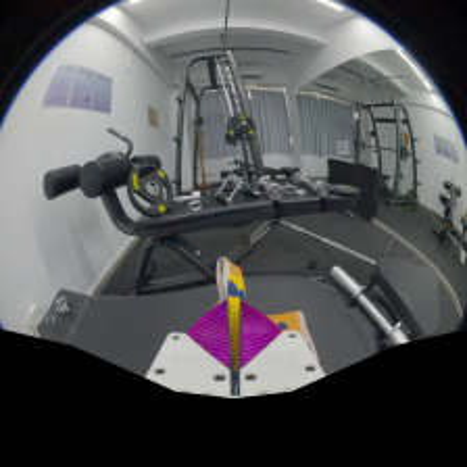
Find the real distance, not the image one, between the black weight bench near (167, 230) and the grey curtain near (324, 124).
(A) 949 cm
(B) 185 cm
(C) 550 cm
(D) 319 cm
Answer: C
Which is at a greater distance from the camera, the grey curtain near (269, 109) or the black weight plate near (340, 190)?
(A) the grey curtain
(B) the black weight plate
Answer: A
